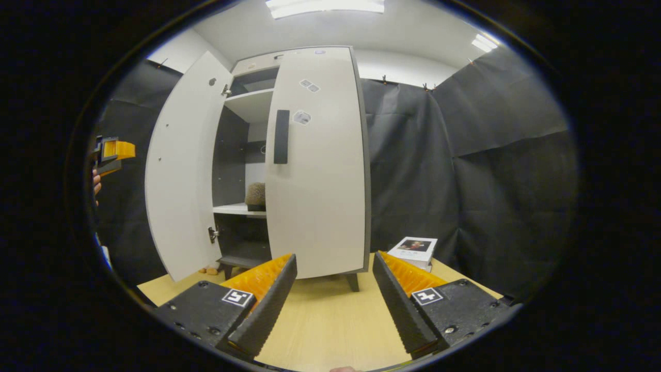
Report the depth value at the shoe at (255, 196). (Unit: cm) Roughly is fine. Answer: Somewhere near 39 centimetres.
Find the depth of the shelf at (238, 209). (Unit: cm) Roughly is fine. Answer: 45 centimetres, roughly.
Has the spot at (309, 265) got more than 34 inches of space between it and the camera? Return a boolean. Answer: false
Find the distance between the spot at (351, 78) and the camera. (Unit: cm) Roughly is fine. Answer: I'd estimate 43 centimetres.
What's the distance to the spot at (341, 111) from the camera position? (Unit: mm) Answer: Roughly 417 millimetres.
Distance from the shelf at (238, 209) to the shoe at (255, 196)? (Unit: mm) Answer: Around 113 millimetres, point to point.
